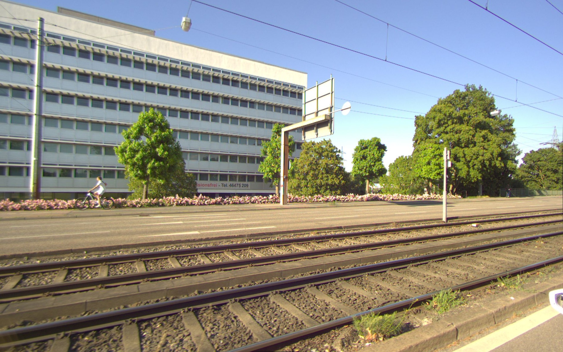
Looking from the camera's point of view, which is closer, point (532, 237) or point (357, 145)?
point (532, 237)

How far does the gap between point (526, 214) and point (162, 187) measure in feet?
113

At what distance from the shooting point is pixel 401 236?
27.9 feet

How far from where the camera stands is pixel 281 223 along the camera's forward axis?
38.6ft

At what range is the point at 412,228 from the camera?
11.1 m

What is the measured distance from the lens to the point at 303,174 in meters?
44.4

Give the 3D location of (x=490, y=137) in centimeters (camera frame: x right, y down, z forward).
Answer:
(2775, -524, 3879)

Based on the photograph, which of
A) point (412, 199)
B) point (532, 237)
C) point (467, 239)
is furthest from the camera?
point (412, 199)

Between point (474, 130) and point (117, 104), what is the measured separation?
52.3m

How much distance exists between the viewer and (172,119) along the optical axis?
4888cm

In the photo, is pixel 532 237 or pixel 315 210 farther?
pixel 315 210

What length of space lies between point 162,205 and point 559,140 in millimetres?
98699

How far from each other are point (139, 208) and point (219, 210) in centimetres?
463

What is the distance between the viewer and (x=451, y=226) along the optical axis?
1185 centimetres

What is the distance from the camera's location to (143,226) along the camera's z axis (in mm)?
11048

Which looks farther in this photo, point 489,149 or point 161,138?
point 489,149

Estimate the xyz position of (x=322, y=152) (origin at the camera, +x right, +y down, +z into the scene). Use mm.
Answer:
(5813, -3685, 43567)

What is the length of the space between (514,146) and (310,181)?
29012 mm

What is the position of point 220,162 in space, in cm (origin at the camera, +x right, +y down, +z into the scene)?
(-1150, -279, 5282)

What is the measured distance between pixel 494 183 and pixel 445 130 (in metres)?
10.8

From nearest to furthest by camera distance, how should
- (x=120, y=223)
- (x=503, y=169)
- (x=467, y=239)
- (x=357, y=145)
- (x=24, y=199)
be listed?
(x=467, y=239) < (x=120, y=223) < (x=24, y=199) < (x=357, y=145) < (x=503, y=169)

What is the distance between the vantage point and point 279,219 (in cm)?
1313

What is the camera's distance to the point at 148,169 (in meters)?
20.0
